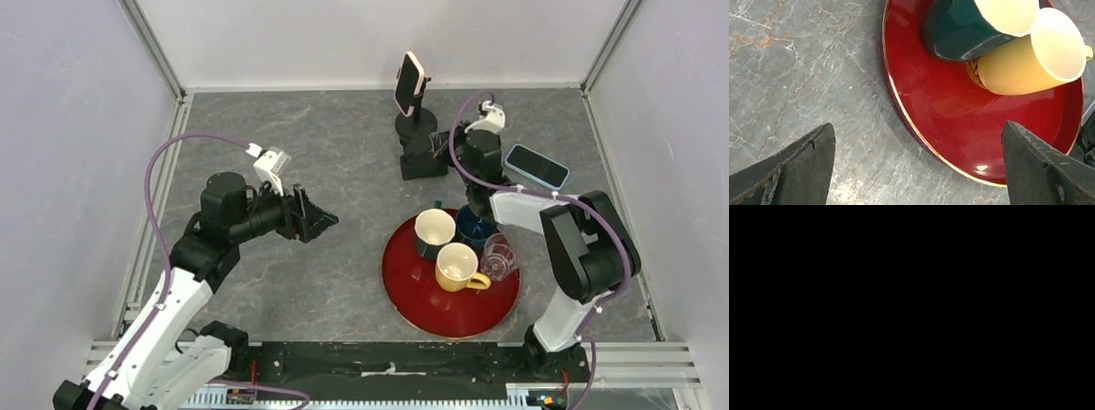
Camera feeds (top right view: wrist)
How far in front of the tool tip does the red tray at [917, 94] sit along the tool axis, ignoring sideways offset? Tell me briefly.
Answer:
Something like 16.6cm.
